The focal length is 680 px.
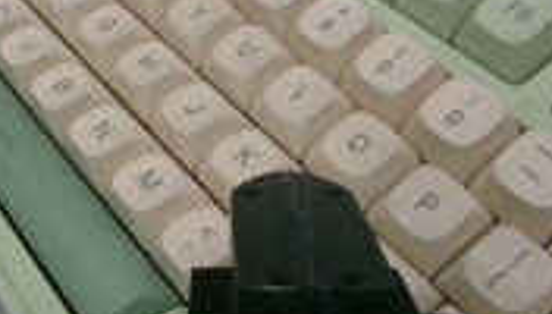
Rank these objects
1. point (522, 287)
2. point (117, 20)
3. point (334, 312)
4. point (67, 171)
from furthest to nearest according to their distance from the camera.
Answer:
point (117, 20) → point (67, 171) → point (522, 287) → point (334, 312)

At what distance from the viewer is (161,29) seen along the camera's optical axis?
0.174 m

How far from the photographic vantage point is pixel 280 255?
0.082 m

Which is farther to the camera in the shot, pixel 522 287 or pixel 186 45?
pixel 186 45

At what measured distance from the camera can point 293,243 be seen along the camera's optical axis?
8.5cm

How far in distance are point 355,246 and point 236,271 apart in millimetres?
15

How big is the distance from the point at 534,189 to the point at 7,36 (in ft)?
0.428

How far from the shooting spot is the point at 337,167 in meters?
0.140

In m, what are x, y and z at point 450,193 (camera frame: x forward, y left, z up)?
(0.133, -0.033, -0.007)

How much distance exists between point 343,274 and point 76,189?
0.086 meters

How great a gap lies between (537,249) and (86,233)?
87 millimetres

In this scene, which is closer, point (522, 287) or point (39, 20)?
point (522, 287)

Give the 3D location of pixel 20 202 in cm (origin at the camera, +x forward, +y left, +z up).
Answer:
(14.5, 5.6, -1.0)

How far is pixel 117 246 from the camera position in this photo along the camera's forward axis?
13.6 cm

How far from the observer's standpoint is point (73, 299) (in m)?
0.131

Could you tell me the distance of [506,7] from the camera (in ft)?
0.500

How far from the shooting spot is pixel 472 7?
0.517 ft

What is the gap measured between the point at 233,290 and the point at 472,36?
0.099 meters

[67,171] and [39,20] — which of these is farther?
[39,20]

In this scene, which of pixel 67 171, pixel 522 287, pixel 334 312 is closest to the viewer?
pixel 334 312

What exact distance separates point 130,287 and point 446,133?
69 mm

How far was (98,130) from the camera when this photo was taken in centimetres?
15.2

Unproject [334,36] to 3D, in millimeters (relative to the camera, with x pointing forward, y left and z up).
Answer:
(157, -13, 27)
